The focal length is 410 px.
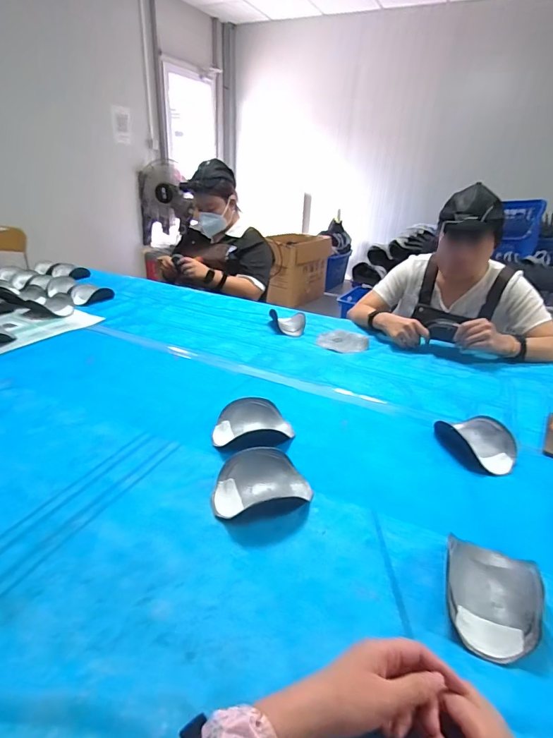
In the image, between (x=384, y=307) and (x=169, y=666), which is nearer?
(x=169, y=666)

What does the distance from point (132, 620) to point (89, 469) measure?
0.27 m

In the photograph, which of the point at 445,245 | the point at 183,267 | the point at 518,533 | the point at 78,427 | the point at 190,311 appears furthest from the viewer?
the point at 183,267

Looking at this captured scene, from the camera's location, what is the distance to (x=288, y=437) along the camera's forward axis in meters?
0.71

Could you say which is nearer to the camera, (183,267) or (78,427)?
(78,427)

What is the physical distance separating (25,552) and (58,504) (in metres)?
0.08

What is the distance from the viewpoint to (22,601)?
44.8 centimetres

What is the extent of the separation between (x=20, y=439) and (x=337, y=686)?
0.64 m

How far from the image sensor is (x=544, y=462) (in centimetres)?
71.1

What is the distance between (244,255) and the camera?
5.831ft

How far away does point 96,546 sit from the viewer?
0.51 meters

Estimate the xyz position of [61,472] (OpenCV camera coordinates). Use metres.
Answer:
(-0.332, 0.160, 0.629)

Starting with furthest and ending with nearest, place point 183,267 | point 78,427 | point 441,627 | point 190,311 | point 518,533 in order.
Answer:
point 183,267 → point 190,311 → point 78,427 → point 518,533 → point 441,627

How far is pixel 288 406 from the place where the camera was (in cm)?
81.2

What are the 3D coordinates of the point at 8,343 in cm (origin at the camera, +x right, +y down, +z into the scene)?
(-69.3, -6.5, 105.1)

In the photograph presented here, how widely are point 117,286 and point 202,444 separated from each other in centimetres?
104.5

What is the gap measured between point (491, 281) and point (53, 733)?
1.37 meters

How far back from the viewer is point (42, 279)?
1472 mm

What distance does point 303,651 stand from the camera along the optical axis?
411 mm

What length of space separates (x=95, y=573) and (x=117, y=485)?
5.78 inches

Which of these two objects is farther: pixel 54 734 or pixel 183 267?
pixel 183 267

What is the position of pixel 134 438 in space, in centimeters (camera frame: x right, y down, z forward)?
(-25.0, 12.2, 71.7)

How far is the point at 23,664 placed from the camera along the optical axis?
0.39 m
